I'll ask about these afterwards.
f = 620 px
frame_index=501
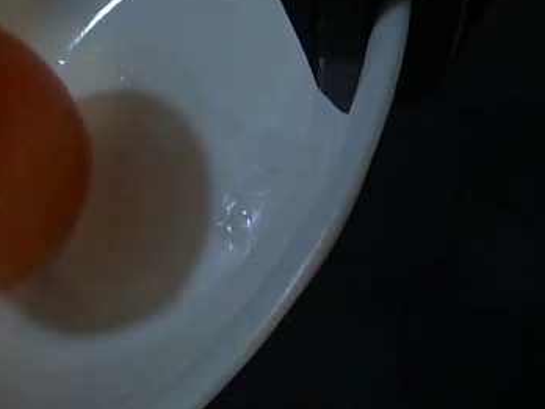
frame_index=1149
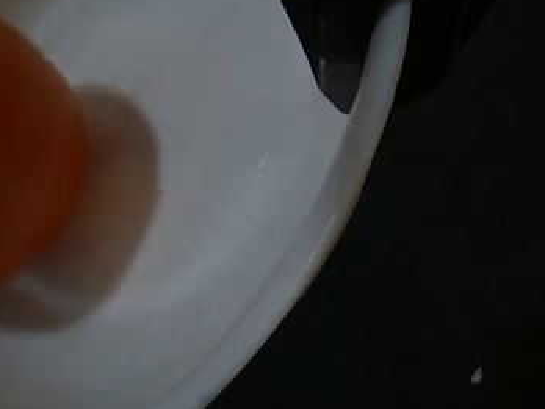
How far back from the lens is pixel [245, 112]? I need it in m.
0.134
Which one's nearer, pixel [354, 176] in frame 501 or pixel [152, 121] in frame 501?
pixel [354, 176] in frame 501
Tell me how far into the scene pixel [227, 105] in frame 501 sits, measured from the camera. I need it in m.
0.138
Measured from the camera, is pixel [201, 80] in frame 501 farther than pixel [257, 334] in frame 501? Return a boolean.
True
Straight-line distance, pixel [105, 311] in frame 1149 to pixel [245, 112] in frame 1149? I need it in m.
0.053
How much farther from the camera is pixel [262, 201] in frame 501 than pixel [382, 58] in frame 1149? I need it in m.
0.052
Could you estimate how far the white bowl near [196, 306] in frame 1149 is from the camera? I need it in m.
0.126
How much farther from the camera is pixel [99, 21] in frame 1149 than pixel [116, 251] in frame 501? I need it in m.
0.025
